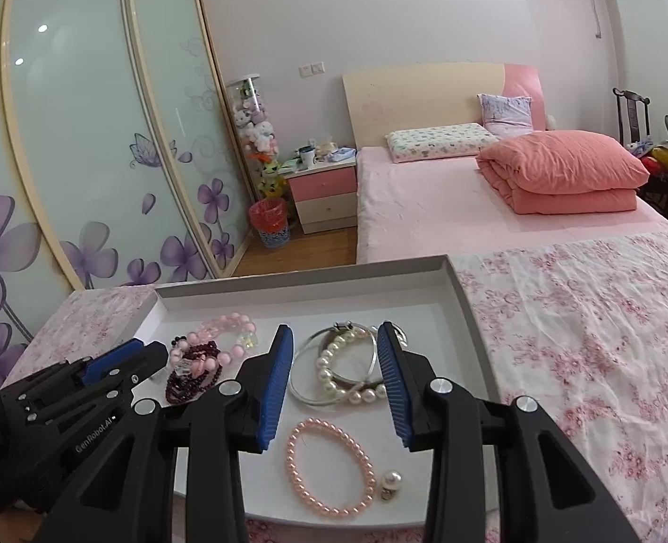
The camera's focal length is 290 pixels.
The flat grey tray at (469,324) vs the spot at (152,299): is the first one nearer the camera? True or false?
true
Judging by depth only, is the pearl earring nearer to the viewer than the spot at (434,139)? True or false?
true
